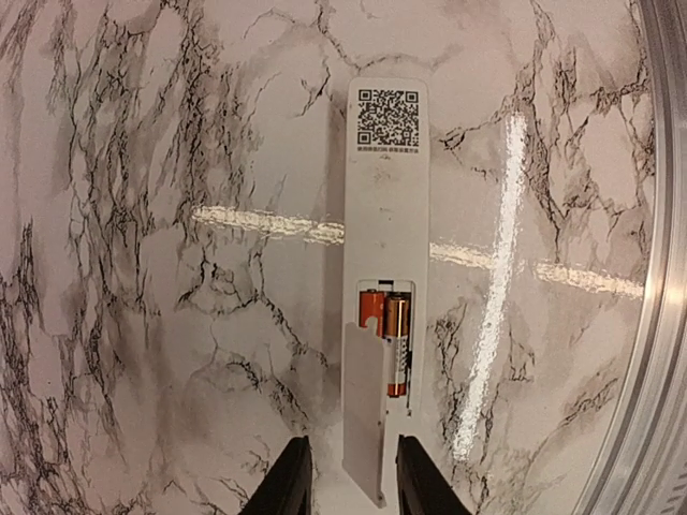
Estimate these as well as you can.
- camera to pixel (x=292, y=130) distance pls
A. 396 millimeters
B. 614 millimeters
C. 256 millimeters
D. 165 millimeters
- D
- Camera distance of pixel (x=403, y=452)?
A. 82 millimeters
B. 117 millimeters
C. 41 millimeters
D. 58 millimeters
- A
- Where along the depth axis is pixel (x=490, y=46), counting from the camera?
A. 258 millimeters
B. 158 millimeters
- B
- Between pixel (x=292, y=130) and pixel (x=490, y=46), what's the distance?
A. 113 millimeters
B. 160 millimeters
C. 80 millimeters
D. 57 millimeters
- A
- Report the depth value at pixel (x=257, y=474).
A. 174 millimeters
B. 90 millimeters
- A
